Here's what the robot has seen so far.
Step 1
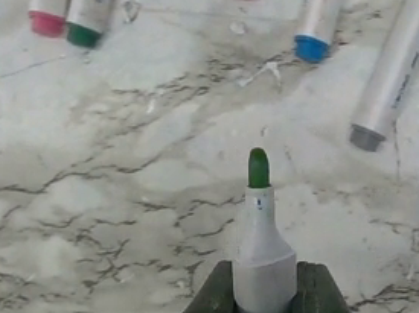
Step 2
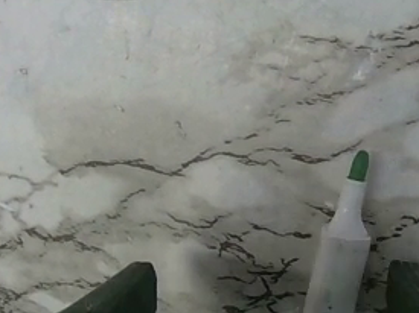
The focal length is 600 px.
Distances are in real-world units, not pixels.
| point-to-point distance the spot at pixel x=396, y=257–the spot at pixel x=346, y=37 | 5.6 cm |
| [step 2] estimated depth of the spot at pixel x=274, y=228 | 15.6 cm |
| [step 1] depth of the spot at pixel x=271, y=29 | 22.1 cm |
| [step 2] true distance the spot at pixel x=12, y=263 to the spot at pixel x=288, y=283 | 8.5 cm |
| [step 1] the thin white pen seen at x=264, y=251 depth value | 11.5 cm |
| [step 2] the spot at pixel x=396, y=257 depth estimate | 14.5 cm |
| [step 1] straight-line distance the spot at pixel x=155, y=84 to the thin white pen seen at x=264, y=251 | 12.9 cm |
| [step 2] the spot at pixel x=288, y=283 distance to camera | 15.6 cm |
